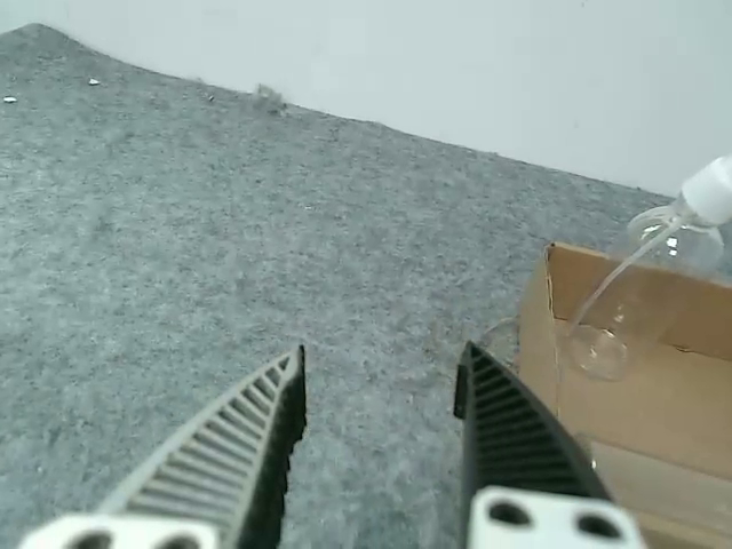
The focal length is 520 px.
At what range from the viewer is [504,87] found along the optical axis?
0.479 m

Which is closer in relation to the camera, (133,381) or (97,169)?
(133,381)

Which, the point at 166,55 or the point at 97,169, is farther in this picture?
the point at 166,55

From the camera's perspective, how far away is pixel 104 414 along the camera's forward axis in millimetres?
245

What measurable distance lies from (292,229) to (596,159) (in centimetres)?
32.5

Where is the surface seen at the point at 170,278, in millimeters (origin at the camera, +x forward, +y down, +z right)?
(305, 0, -114)

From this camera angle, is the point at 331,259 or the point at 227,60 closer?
the point at 331,259

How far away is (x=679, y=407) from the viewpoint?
30.6 centimetres

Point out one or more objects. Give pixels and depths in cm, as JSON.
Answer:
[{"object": "box", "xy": [627, 380], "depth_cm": 31.3}]

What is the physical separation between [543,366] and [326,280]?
135 mm

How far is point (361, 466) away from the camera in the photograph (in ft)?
0.796

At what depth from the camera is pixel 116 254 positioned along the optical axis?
0.314m

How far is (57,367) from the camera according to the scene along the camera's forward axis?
0.850 feet

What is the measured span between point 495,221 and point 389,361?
0.171 metres

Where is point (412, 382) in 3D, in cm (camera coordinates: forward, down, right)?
(27.7, 5.6, 2.6)

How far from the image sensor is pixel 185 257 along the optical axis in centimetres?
31.7

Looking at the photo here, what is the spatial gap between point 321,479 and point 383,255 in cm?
15.4

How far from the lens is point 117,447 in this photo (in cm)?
23.4
